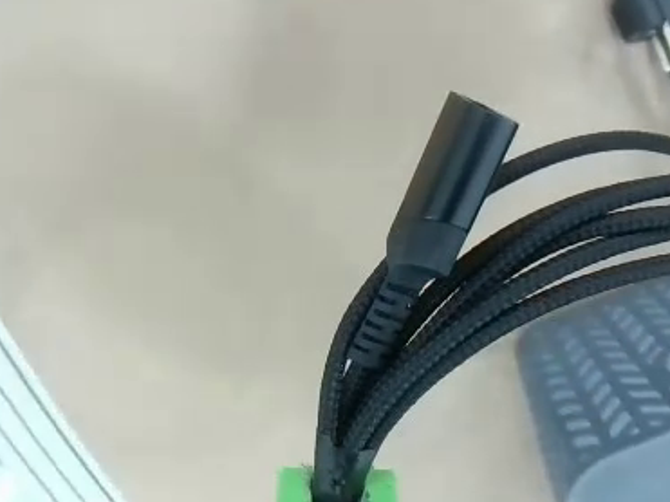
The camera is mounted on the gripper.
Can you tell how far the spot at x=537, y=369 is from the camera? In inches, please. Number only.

12.7

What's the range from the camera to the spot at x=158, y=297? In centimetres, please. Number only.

34.1

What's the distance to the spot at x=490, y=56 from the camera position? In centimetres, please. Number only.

29.7

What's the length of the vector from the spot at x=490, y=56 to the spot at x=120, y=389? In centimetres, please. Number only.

26.9

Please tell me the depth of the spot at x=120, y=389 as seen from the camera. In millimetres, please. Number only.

362

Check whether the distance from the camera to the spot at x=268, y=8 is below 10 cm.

nope

